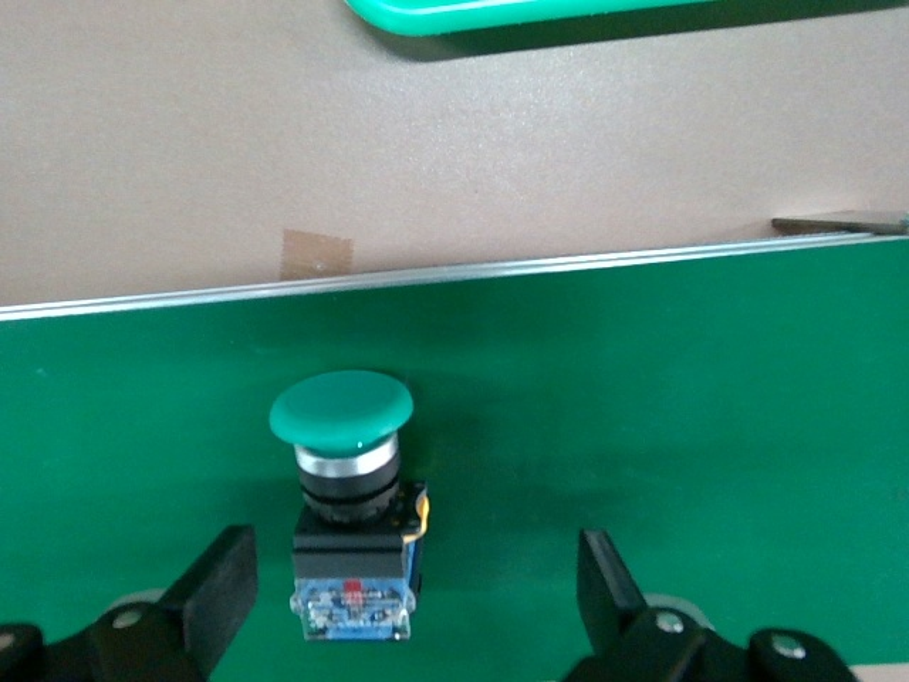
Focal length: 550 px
**Question:** Let me know the depth of the green button at (338,415). Report lengths in m. A rough figure will do.
**Answer:** 0.15m

**Question:** For a two-finger grasp, how wide is the green button at (338,415) (m)? A rough figure will do.
**Answer:** 0.04m

